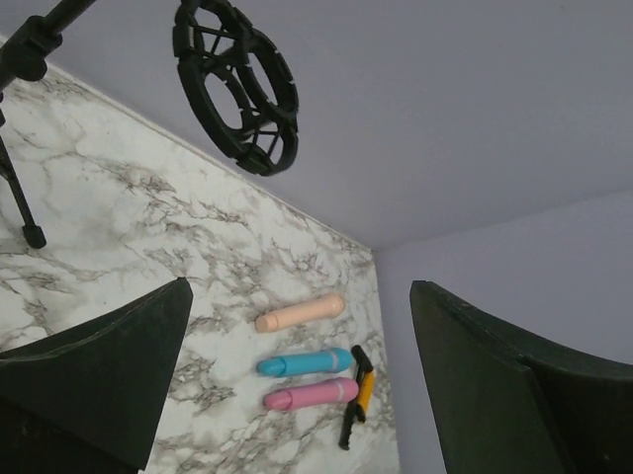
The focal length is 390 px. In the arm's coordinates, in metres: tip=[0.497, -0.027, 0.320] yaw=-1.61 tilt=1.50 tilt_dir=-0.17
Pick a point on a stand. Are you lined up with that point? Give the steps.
Stand: at (25, 51)
Spot straight below the gripper: left of the picture
Offset right in the picture ≈ -0.087 m (as if seen from straight overhead; perspective puts the point's pixel right of the landing spot)
Offset up in the picture ≈ 0.151 m
Picture right, in the arm's axes = (cos(yaw), sin(yaw)) = (cos(-1.61), sin(-1.61)) = (-0.039, -0.999)
Picture up, in the arm's axes = (-sin(yaw), cos(yaw)) = (0.999, -0.039)
Move = offset right × picture right + offset up × picture up = -0.087 × (-0.039, -0.999) + 0.151 × (0.999, -0.039) = (0.154, 0.081) m
Target = tip + move = (0.497, -0.027) + (0.154, 0.081) = (0.651, 0.054) m
Length of the move = √(0.154² + 0.081²) = 0.174 m
Lined up (within 0.02 m)? 0.174 ≥ 0.02, so no
